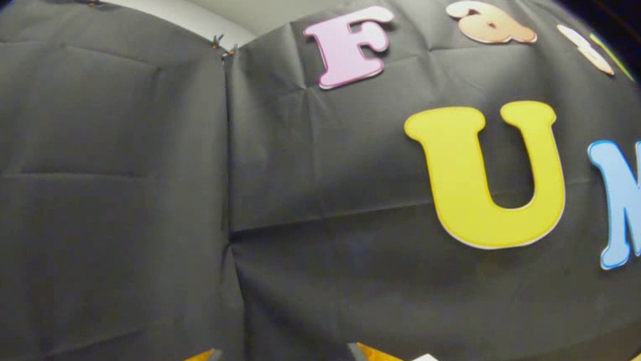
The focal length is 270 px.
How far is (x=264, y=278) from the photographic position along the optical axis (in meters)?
0.679

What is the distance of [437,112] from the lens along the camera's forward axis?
21.78 inches

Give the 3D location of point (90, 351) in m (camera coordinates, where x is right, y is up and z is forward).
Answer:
(-0.452, -0.359, 0.271)

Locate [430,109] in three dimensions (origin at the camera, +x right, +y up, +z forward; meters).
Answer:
(0.257, 0.196, 0.571)

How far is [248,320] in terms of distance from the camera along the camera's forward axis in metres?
0.674

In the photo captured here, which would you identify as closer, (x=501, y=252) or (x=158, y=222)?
(x=501, y=252)

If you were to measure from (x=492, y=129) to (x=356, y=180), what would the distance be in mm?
351

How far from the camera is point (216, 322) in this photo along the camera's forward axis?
60.3 centimetres

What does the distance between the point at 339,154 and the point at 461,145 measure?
29.4 centimetres

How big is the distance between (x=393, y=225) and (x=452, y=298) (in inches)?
8.71

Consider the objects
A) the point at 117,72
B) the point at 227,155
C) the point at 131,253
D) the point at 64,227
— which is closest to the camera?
the point at 64,227

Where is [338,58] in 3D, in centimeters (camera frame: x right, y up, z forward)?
(6.7, 42.9, 74.6)

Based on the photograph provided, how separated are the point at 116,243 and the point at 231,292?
401mm

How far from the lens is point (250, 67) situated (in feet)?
3.121

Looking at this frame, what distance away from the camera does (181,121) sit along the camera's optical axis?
28.86 inches

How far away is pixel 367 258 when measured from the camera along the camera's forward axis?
568 mm

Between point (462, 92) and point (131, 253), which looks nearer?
point (131, 253)

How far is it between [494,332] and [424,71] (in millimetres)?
694

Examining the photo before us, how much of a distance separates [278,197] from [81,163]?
0.516m

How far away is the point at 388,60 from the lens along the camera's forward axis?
656 millimetres

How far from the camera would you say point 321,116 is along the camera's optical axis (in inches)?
28.47

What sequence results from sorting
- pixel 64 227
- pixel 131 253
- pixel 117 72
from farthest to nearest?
1. pixel 117 72
2. pixel 131 253
3. pixel 64 227

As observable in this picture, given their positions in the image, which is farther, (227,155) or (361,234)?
(227,155)
